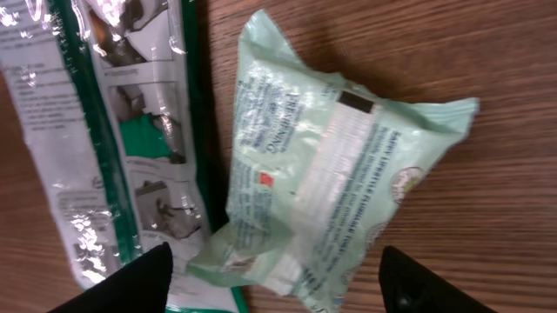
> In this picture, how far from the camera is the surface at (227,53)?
13.1 centimeters.
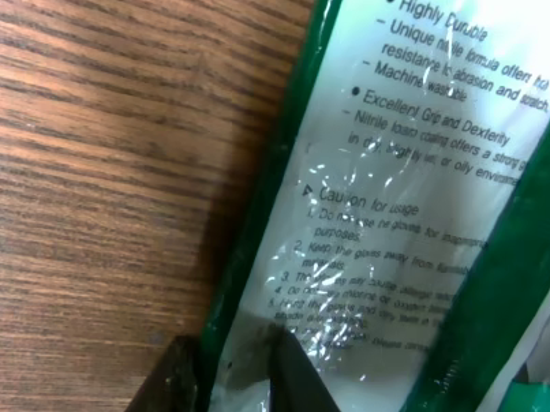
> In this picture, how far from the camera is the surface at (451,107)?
8.8 centimeters.
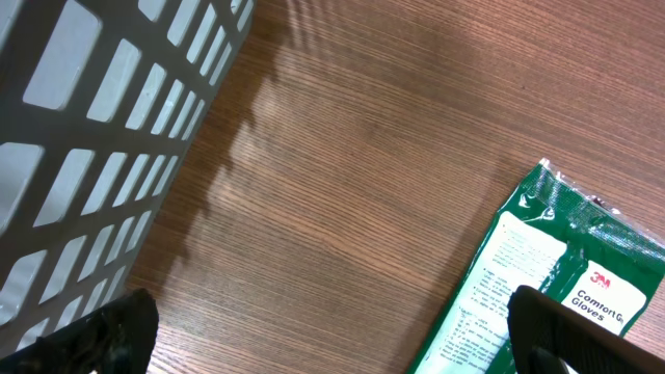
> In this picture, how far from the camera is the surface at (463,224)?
25.6 centimeters.
